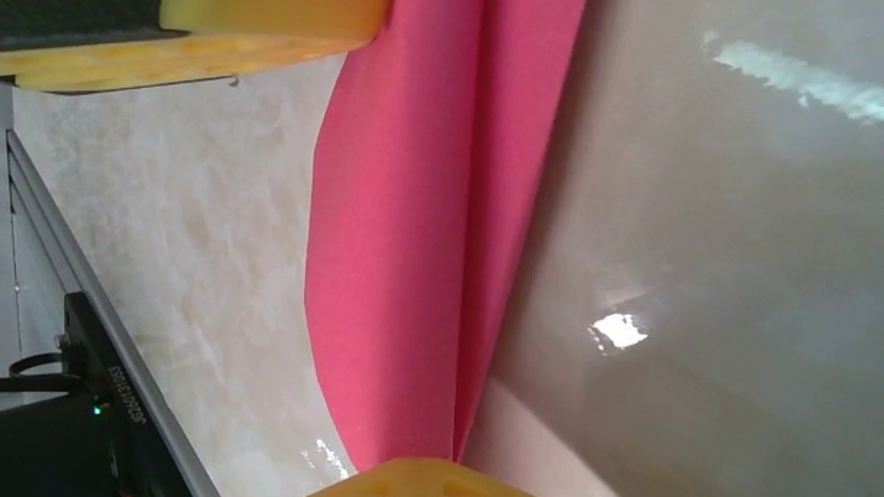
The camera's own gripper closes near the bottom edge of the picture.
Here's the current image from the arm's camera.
Gripper-to-pink paper located at x=431, y=151 alignment offset, please.
right 0.2 cm / up 4.9 cm

Depth of the pink paper located at x=431, y=151 from the viewer?
~9.6 cm

